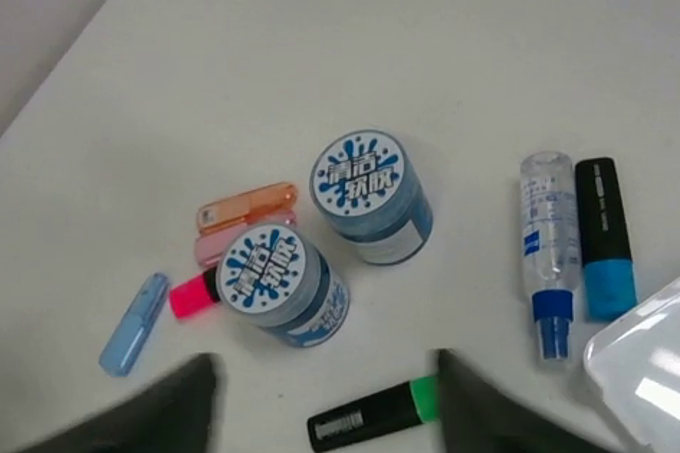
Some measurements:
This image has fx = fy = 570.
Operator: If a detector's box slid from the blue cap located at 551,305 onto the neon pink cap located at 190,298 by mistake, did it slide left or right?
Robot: Left
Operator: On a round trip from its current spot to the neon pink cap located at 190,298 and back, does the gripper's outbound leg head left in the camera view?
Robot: Yes
